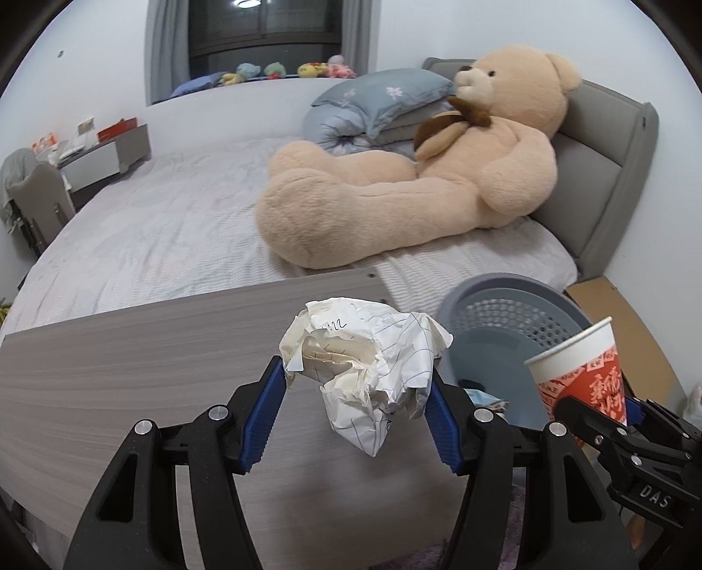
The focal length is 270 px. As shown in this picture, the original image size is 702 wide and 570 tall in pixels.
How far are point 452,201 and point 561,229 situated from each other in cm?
50.1

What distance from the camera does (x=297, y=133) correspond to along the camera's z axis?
4.715 feet

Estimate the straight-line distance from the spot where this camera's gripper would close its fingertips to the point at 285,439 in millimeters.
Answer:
114

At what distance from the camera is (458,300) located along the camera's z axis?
282 mm

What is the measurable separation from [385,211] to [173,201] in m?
0.715

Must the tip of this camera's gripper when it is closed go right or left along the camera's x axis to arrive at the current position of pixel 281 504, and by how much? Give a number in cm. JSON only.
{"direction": "left", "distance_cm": 5.2}

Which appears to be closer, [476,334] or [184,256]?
[476,334]

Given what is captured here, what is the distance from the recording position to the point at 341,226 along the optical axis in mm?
409

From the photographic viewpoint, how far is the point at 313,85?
124.7 cm

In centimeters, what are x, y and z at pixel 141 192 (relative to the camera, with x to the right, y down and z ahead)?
(-87.4, -42.4, 80.8)

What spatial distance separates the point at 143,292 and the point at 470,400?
575 millimetres

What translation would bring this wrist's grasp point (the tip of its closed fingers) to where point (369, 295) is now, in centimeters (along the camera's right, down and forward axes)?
(2.1, -3.3, 18.3)

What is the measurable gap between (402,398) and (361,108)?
1.108 m

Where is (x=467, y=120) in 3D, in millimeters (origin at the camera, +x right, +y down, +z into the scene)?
(351, -525, 637)

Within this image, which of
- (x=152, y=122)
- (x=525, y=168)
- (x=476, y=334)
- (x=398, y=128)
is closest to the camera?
(x=476, y=334)

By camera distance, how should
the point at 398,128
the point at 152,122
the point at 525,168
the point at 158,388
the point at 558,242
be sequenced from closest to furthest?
the point at 158,388 → the point at 525,168 → the point at 558,242 → the point at 398,128 → the point at 152,122

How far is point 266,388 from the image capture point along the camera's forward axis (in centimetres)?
8.6

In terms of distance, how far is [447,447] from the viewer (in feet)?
0.229

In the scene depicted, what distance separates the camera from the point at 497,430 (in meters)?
0.064

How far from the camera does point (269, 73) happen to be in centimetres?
132.5

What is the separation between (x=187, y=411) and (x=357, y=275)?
25.0cm

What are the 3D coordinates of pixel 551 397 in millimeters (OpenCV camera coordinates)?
(122, 63, 121)

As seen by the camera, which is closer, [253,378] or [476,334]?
[253,378]

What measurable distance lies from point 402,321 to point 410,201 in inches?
18.25

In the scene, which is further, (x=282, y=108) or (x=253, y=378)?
(x=282, y=108)

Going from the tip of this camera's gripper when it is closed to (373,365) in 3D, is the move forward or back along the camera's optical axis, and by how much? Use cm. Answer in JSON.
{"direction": "back", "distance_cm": 3.6}

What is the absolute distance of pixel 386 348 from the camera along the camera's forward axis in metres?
0.095
